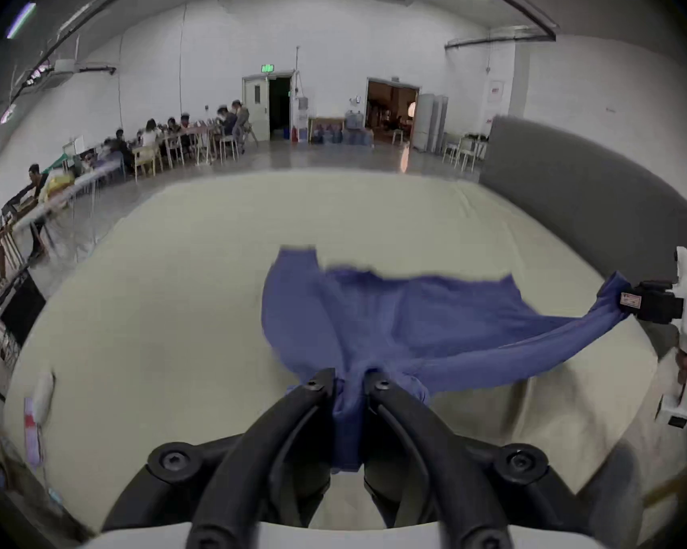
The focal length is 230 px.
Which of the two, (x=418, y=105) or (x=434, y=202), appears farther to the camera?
(x=418, y=105)

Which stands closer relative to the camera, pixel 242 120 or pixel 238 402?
pixel 238 402

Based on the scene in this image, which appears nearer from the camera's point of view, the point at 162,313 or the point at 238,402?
the point at 238,402

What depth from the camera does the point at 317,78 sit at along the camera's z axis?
15.609 feet

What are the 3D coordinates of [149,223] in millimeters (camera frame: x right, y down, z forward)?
(-726, -186, 641)

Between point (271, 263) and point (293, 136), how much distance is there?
22.111 feet

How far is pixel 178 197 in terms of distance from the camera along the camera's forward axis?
2.742 feet

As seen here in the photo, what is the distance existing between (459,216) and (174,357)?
96.6 cm

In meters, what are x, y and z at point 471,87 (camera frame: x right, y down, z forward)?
(4.192, -6.102, 5.015)

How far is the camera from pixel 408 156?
4779mm

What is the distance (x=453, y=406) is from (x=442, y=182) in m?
1.24

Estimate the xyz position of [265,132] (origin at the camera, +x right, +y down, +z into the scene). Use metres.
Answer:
(-2.289, -4.135, 5.576)

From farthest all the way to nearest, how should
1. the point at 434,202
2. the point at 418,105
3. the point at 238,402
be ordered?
the point at 418,105 → the point at 434,202 → the point at 238,402

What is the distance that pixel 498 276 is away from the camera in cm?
52.0

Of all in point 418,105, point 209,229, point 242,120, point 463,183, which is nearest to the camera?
point 209,229

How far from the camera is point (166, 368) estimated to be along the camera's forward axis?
0.907 feet

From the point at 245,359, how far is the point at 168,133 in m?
5.69

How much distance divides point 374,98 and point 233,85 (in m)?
4.22

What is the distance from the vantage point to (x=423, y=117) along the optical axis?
5.61 meters

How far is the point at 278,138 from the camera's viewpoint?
5.97 meters

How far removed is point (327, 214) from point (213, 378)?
57.7cm

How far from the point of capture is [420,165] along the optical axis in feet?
13.67

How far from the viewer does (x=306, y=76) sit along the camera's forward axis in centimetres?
466.9
